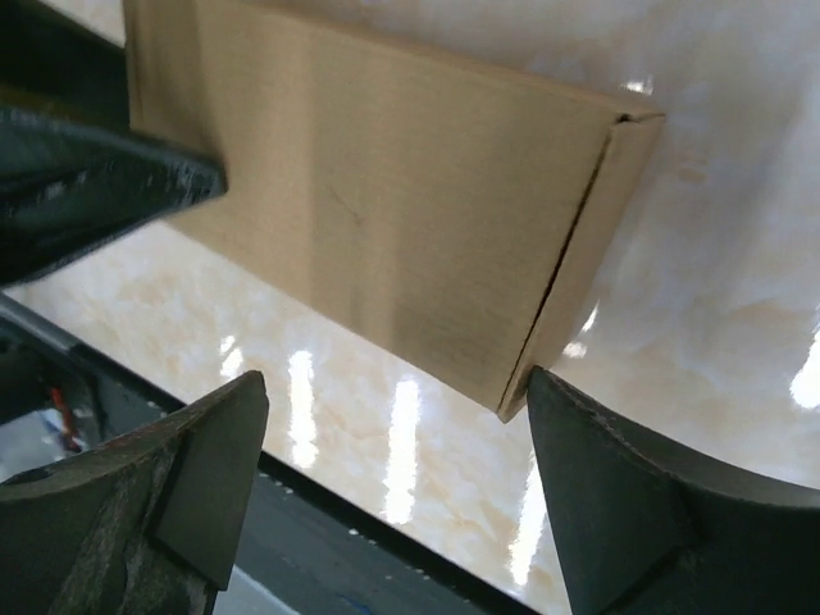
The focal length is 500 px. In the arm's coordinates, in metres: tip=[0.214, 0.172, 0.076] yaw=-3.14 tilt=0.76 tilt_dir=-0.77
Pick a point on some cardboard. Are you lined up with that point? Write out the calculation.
Cardboard: at (431, 195)
Where the gripper would land if lowered vertically: (424, 360)
Error right in the picture ≈ 0.003 m
Error up in the picture ≈ 0.053 m
Picture right, in the arm's axes = (cos(yaw), sin(yaw)) = (cos(-3.14), sin(-3.14)) = (-1.000, -0.002)
Picture up, in the arm's axes = (-sin(yaw), cos(yaw)) = (0.002, -1.000)
Move = error right × picture right + error up × picture up = 0.003 × (-1.000, -0.002) + 0.053 × (0.002, -1.000) = (-0.003, -0.053) m
New position = tip + move = (0.214, 0.172) + (-0.003, -0.053) = (0.211, 0.119) m
Length of the move = √((-0.003)² + (-0.053)²) = 0.053 m
Lined up (within 0.02 m)? 0.053 ≥ 0.02, so no
